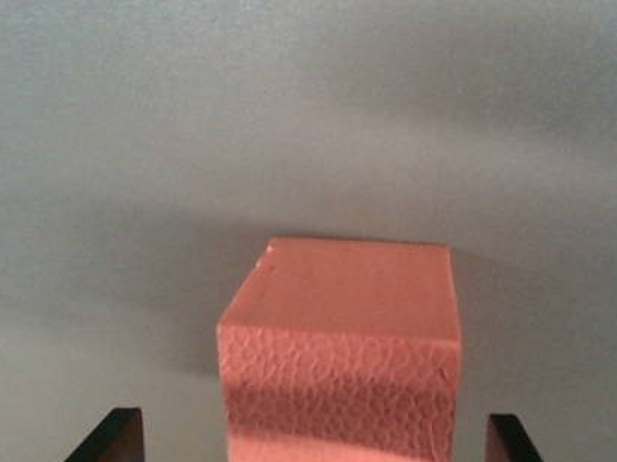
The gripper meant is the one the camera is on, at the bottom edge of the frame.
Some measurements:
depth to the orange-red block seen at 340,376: 145 mm.
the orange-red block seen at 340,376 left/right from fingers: Right by 8 mm.
